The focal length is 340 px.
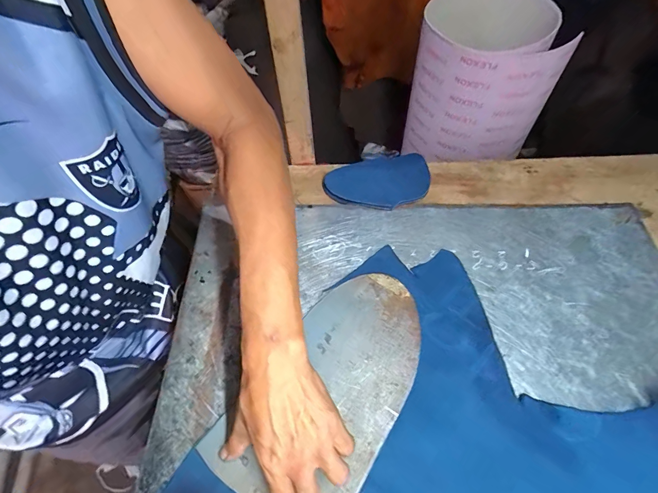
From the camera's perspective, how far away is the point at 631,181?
502 mm

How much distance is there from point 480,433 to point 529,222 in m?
0.294

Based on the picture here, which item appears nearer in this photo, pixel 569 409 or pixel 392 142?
pixel 569 409

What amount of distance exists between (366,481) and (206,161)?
1.233m

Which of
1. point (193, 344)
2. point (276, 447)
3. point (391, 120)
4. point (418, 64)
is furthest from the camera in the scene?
point (391, 120)

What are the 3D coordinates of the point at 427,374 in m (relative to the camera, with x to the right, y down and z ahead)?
(0.110, 0.144, 0.377)

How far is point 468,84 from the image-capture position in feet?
2.193

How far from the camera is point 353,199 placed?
50.4cm

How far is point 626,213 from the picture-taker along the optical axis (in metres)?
0.483

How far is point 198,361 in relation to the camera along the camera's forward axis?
39.3 cm

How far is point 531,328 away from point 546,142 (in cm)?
69.1

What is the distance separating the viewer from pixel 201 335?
407 mm

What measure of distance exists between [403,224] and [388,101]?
0.893 metres

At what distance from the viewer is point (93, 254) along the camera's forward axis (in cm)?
28.0

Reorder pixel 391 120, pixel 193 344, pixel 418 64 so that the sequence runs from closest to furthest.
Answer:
pixel 193 344 → pixel 418 64 → pixel 391 120

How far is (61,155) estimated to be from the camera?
0.217 meters

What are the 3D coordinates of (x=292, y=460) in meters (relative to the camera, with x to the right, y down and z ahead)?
(-0.030, 0.177, 0.278)

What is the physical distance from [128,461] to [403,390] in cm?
53.0

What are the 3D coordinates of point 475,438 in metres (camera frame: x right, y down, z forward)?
(0.150, 0.196, 0.343)

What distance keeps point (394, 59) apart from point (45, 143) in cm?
113.2

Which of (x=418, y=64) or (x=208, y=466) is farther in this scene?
(x=418, y=64)

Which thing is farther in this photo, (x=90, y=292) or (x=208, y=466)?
(x=208, y=466)

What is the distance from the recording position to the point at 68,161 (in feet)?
0.738
